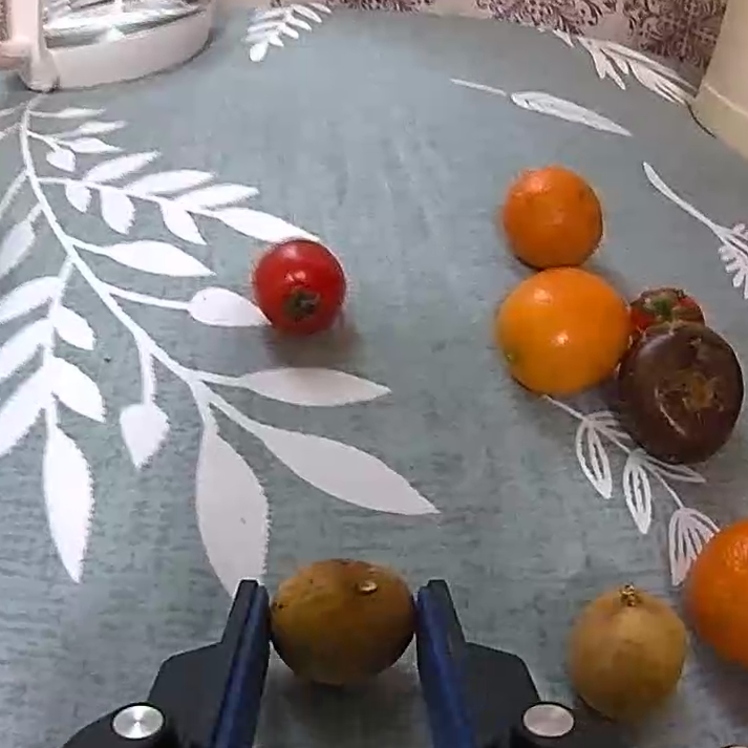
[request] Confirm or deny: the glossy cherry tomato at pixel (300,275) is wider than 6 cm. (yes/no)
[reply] no
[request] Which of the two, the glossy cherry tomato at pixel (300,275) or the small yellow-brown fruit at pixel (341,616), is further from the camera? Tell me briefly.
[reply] I think the glossy cherry tomato.
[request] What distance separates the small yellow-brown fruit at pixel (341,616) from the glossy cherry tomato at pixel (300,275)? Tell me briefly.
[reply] My estimate is 11.0 cm.
